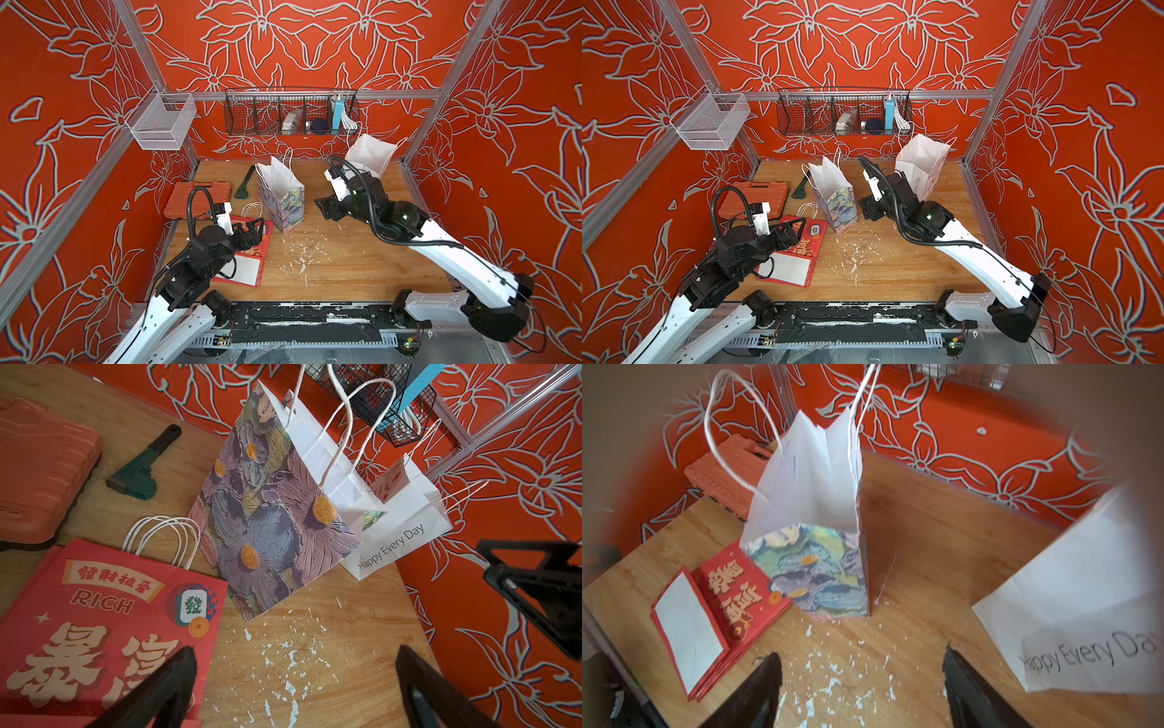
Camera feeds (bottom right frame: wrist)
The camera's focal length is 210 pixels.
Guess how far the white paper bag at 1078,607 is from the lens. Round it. That's 0.26 m.
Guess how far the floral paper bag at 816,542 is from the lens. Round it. That's 0.21 m.
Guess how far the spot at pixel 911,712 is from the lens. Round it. That's 0.34 m.
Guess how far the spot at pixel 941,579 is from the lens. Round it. That's 0.46 m.
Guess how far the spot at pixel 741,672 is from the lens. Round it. That's 0.37 m.
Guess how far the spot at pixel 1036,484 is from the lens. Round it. That's 0.51 m.
